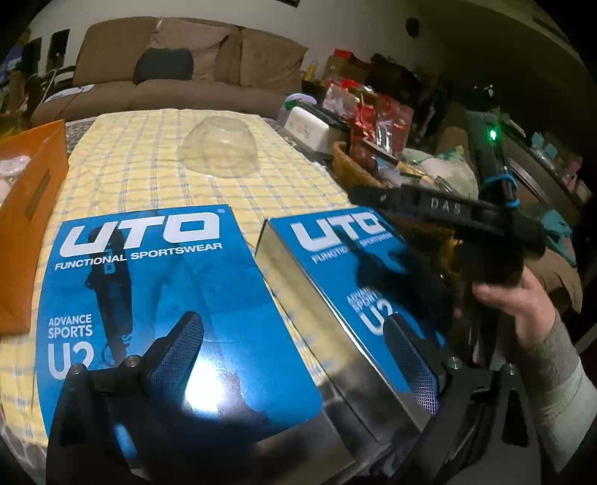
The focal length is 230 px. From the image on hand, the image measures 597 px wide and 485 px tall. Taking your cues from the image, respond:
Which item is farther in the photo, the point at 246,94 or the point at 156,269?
the point at 246,94

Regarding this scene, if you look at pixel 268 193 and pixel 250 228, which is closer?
pixel 250 228

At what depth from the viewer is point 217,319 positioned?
4.89 inches

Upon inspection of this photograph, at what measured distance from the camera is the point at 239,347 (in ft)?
0.384

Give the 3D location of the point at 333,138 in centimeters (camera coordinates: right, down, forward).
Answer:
(9.7, -27.0, 51.9)

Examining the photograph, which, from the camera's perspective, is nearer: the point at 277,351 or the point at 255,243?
the point at 277,351

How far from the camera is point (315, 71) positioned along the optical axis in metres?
1.697

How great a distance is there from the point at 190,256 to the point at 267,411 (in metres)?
0.112

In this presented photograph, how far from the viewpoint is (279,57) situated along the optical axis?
128.9cm

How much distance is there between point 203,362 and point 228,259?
7.7 centimetres

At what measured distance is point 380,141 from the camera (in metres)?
0.503

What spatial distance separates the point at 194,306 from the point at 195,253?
4.3 centimetres

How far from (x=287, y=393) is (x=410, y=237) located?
38.8 cm

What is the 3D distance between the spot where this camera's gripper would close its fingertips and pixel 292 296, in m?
0.073

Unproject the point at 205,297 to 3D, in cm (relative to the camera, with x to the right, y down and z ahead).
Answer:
(-5.4, 3.1, 13.2)

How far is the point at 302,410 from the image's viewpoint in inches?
3.98

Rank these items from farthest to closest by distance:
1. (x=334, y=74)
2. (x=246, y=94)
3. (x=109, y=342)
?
1. (x=334, y=74)
2. (x=246, y=94)
3. (x=109, y=342)

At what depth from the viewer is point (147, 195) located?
0.258 metres

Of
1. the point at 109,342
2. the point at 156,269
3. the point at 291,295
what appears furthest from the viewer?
the point at 291,295

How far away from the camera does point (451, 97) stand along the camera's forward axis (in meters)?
2.127

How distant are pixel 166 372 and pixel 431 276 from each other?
273mm

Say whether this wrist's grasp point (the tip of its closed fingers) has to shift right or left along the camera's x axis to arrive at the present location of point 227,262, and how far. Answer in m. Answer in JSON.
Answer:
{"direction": "left", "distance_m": 0.046}

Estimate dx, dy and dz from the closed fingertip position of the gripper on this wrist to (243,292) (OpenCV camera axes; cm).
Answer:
(-3.2, -0.6, 1.4)

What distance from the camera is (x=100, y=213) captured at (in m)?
0.206

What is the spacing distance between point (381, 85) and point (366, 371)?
2.693 m

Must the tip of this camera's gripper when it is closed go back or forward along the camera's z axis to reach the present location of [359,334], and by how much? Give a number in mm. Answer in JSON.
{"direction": "forward", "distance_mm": 22}

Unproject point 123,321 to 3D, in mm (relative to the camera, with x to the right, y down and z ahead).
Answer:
(-96, 41, 98)
